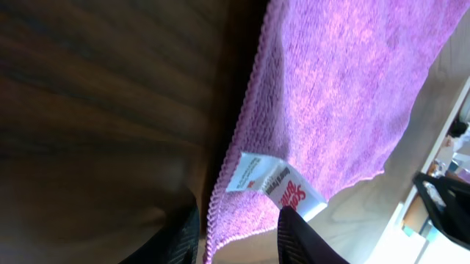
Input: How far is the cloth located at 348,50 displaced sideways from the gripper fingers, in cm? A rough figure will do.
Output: Relative to the jaws, the side-to-side position of the cloth located at 348,50 is 6cm right.
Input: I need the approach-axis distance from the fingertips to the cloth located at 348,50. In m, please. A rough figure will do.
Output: The gripper's remaining advance to be level with the cloth located at 348,50 is 0.06m.
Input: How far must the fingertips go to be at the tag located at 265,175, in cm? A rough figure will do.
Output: From the fingertips, the distance to the tag located at 265,175 comes to 2cm.
